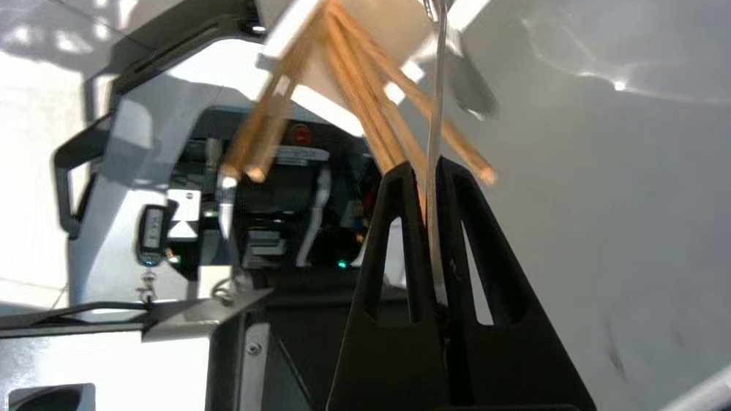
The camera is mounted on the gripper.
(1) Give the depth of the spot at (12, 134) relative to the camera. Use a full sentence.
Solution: In this image, the depth of the spot at (12, 134) is roughly 82.0cm.
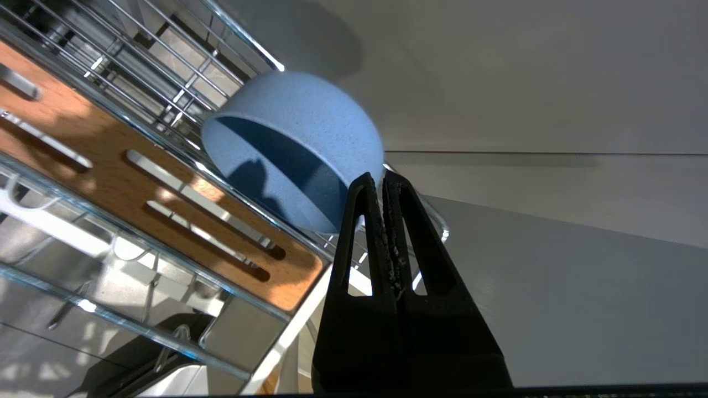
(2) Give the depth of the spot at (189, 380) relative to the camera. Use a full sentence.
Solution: In this image, the depth of the spot at (189, 380) is roughly 54.8cm.
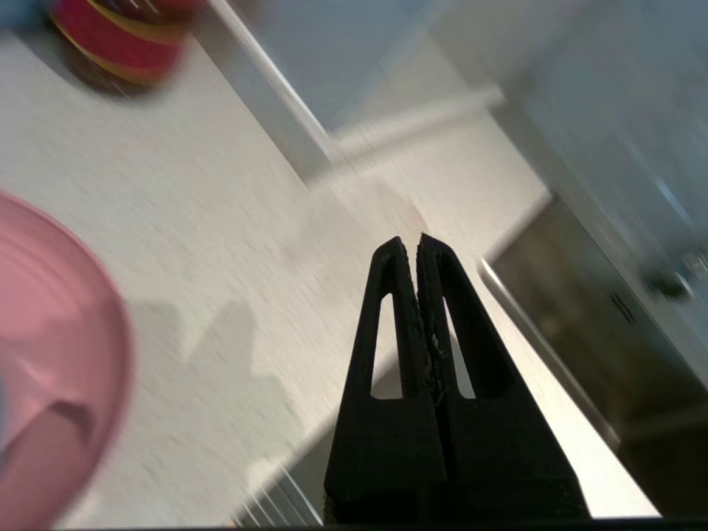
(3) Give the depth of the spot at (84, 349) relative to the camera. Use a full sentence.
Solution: In this image, the depth of the spot at (84, 349) is roughly 27.6cm.
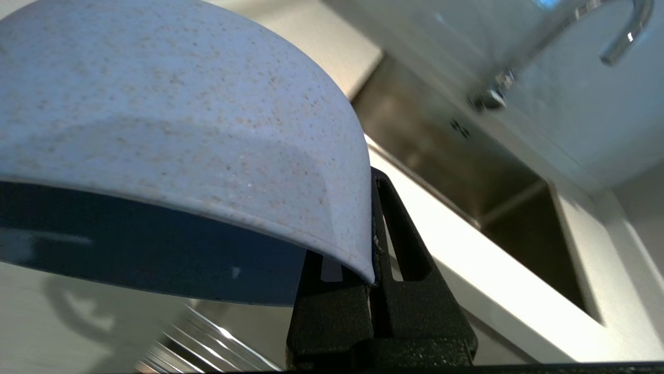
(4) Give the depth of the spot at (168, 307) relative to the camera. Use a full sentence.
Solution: In this image, the depth of the spot at (168, 307) is roughly 21.5cm.
